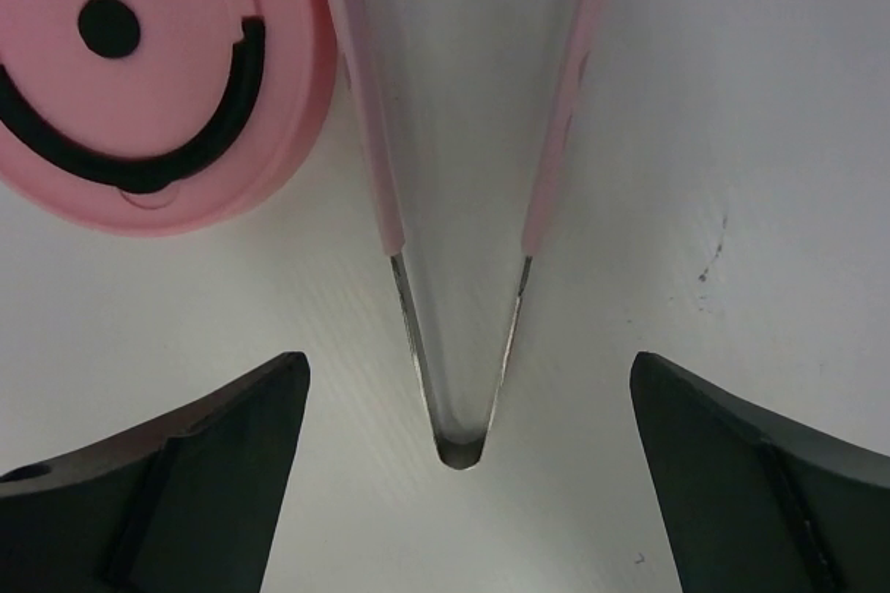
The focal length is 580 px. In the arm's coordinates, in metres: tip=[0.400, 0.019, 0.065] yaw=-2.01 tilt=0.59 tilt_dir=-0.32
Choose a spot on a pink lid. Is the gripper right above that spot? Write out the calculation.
Pink lid: at (167, 57)
Where the gripper would land: (481, 303)
Offset right in the image ≈ -0.089 m
Offset up in the image ≈ 0.080 m
Image right, in the arm's axes = (cos(yaw), sin(yaw)) = (cos(-2.01), sin(-2.01)) = (-0.425, -0.905)
Image up, in the arm's axes = (-sin(yaw), cos(yaw)) = (0.905, -0.425)
Move = offset right × image right + offset up × image up = -0.089 × (-0.425, -0.905) + 0.080 × (0.905, -0.425) = (0.110, 0.047) m
New position = tip + move = (0.400, 0.019) + (0.110, 0.047) = (0.510, 0.066) m
Distance to move = √(0.110² + 0.047²) = 0.120 m
Lined up (within 0.02 m)? 0.120 ≥ 0.02, so no
